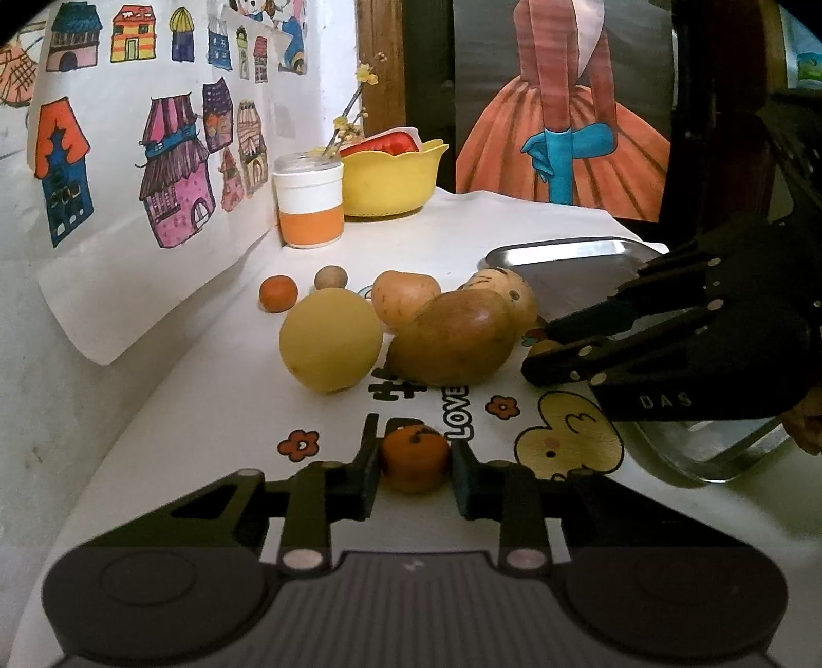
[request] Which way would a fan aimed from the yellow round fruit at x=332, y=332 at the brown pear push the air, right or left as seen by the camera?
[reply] right
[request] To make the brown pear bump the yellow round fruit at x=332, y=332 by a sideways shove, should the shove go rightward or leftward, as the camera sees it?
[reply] leftward
